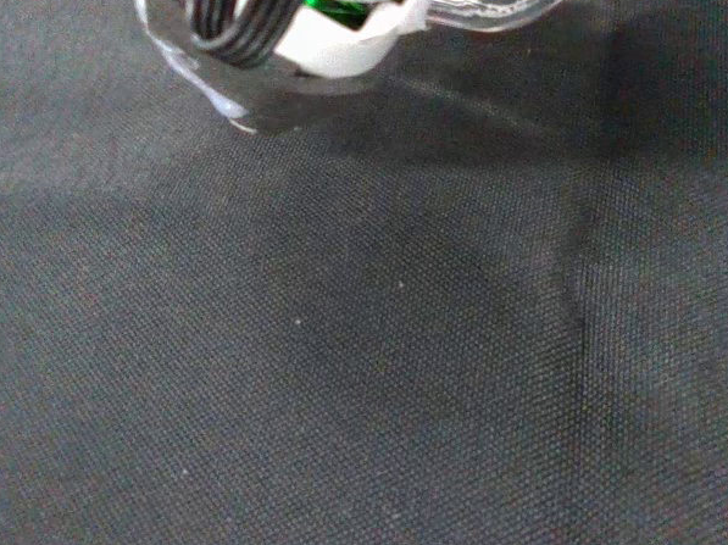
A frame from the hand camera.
1. Could you figure out which of the weighing funnel @ (503, 0) and the point at (37, 371) is farther away?
the weighing funnel @ (503, 0)
2. Which of the point at (718, 512) or the point at (131, 378) is the shorter distance from the camera?
the point at (718, 512)
3. How far into the scene is the point at (654, 427), counting from the camera? (Unit: centimeters)
10.1 centimeters
4. When you look at this picture and think about how far things are from the camera, which would you say is nearer, the point at (574, 74) or the point at (638, 370)?
the point at (638, 370)
5. Could you estimate how far the point at (487, 257) is from the camera? (Unit: centimeters)
12.0 centimeters
